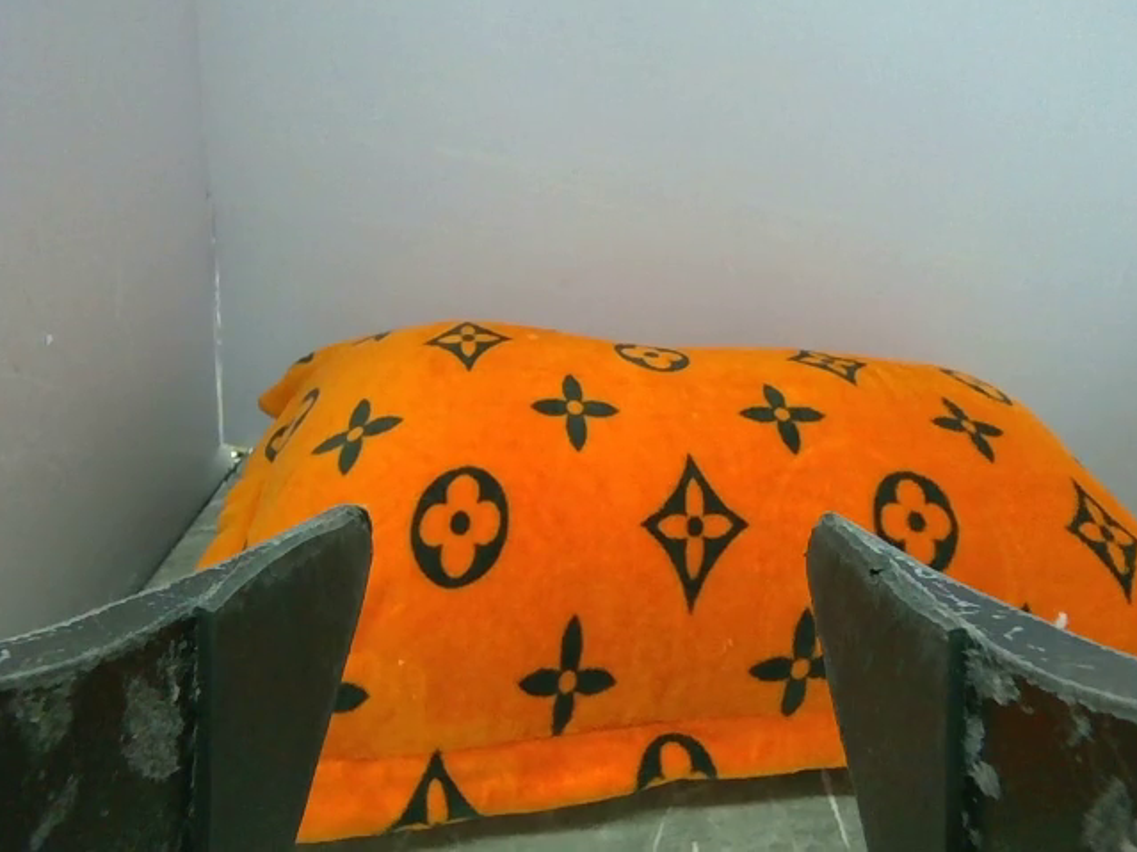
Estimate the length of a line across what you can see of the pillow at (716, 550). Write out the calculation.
Real size: about 27.1 cm
Edges: (687, 350), (750, 774)
Size in the image = sqrt((750 - 687)^2 + (774 - 350)^2) = 429 px
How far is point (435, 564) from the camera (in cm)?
39.6
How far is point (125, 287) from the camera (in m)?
0.546
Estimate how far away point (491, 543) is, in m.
0.403
